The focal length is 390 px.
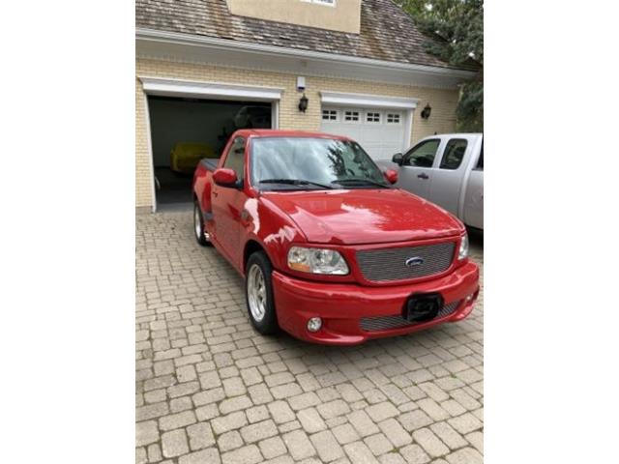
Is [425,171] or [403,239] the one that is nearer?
[403,239]

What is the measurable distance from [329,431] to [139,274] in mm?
3573

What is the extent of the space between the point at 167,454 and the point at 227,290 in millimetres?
2393

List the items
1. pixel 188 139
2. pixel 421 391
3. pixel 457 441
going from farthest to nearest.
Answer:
pixel 188 139, pixel 421 391, pixel 457 441

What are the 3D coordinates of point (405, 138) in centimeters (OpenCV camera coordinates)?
(280, -271, 1120)

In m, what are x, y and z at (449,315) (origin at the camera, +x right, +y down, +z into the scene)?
(1.15, 0.69, 3.17)

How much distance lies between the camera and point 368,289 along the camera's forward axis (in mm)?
2797

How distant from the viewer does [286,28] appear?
9.50m

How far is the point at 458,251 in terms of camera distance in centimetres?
321

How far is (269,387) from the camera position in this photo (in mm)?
2779

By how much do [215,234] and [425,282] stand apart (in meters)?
2.90

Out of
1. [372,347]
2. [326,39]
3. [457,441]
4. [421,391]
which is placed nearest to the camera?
[457,441]

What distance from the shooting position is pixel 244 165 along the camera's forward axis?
401 cm

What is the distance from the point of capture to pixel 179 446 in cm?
225

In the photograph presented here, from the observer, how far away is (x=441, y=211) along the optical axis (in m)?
3.53

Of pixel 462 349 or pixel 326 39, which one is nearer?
pixel 462 349

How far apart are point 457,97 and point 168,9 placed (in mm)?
8201

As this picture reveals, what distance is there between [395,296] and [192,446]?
1.61 metres

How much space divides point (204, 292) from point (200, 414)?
207 centimetres

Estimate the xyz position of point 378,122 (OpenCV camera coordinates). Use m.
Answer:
(1.93, -3.06, 10.74)

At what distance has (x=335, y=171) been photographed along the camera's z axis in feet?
13.4

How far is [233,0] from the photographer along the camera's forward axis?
9.03 m

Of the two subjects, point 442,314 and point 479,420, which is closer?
point 479,420
